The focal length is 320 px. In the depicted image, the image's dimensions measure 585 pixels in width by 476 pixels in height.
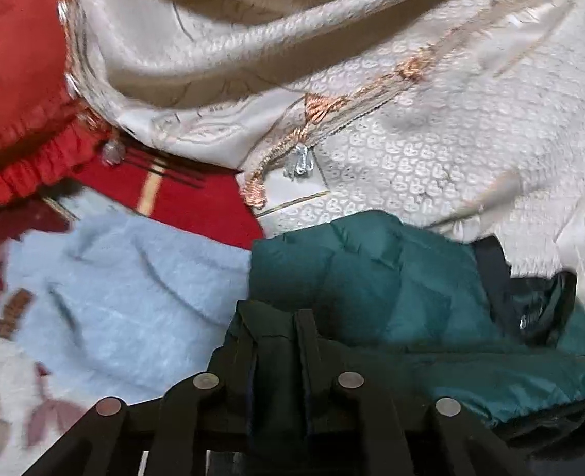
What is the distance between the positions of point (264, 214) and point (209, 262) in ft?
0.201

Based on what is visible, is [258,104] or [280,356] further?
[258,104]

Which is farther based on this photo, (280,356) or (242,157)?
(242,157)

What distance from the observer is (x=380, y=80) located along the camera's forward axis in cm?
23.8

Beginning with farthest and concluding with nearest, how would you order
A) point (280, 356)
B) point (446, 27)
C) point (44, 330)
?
point (446, 27) → point (44, 330) → point (280, 356)

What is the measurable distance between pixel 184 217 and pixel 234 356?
0.217 metres

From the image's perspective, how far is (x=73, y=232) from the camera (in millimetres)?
223

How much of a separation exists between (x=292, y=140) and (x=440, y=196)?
12.8 centimetres

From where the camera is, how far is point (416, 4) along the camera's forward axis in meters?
0.215

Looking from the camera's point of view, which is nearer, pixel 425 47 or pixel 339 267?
pixel 339 267

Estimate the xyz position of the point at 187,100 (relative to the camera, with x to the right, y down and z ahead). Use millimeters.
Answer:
(-98, -129, 268)

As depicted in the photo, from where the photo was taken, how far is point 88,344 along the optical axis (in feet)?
0.614

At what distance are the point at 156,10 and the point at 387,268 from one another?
30.2cm

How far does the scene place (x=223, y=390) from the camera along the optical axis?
0.249 feet

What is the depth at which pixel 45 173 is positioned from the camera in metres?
0.256

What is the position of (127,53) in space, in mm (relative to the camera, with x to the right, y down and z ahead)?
(-135, -152, 204)

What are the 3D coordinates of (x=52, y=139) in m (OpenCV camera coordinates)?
(-0.242, -0.101, 0.243)

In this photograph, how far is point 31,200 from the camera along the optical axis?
257 millimetres

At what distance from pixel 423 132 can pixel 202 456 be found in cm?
26.4

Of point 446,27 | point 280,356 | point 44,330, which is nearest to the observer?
point 280,356

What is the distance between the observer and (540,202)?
26.8cm

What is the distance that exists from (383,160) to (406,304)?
0.119m

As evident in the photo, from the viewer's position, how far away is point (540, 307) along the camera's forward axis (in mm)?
243
